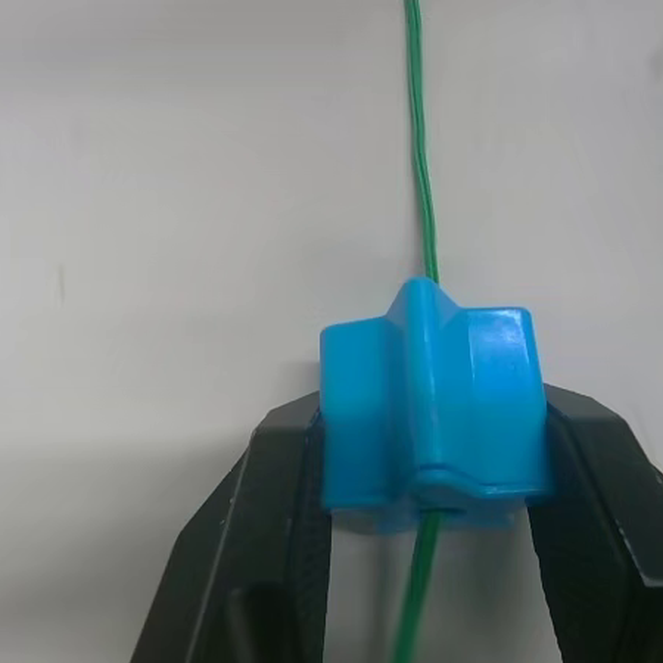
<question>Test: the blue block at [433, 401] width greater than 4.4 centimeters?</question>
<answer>No.</answer>
